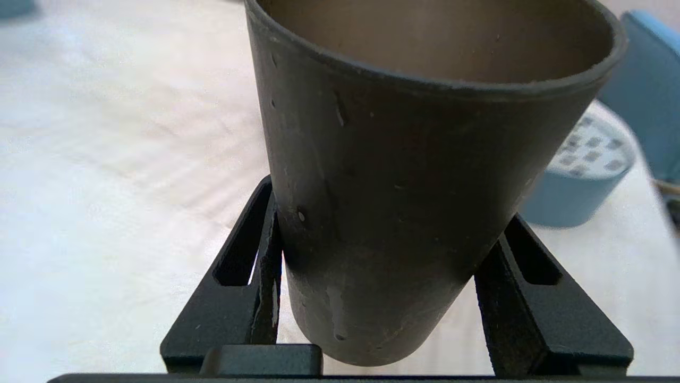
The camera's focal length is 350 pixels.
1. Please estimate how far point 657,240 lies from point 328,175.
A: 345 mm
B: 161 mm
A
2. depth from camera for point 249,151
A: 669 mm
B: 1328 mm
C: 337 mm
C
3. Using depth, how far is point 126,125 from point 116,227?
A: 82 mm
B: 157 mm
B
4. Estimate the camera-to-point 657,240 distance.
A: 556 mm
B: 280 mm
B
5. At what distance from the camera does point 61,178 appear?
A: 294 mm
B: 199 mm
A
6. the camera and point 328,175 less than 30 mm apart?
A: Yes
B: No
B
